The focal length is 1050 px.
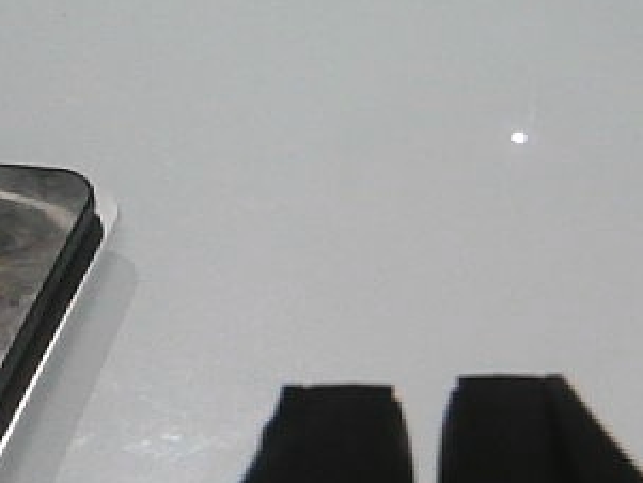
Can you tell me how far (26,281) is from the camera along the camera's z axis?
0.41 metres

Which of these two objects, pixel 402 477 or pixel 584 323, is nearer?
pixel 402 477

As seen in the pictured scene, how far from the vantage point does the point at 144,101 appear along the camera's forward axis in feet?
1.84

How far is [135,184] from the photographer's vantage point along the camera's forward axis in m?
0.51

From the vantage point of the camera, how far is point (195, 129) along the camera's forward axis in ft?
1.78

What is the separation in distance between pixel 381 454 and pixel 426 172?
16.34 inches

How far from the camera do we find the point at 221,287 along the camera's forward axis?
1.497 ft

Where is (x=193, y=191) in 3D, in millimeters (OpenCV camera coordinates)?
(-61, -24, 504)

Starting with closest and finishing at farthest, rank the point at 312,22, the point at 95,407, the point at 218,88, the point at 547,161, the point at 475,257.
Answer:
1. the point at 95,407
2. the point at 475,257
3. the point at 547,161
4. the point at 218,88
5. the point at 312,22

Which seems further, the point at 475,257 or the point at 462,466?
the point at 475,257

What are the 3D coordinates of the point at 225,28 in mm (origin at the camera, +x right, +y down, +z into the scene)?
(-56, -125, 616)

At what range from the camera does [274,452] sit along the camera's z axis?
108 millimetres

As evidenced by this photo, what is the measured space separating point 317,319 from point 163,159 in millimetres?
135

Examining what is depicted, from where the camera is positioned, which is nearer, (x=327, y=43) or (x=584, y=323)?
(x=584, y=323)

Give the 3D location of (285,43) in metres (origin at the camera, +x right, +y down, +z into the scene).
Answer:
(-0.021, -0.114, 0.601)

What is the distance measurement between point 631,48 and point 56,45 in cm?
32.8

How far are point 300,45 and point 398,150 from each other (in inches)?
4.46

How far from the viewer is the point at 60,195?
1.470ft

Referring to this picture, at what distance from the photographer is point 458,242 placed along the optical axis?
47.1cm

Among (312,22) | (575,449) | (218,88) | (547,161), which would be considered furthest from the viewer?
(312,22)

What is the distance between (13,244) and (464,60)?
273mm

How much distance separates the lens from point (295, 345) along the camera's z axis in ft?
1.41

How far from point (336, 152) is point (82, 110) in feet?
0.46
